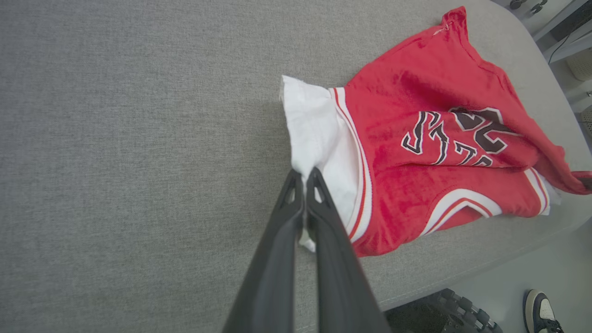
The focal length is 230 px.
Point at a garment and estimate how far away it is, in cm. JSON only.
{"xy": [424, 142], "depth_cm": 22.8}
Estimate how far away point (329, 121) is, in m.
0.147
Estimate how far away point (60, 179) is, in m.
0.142
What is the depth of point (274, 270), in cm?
6.0
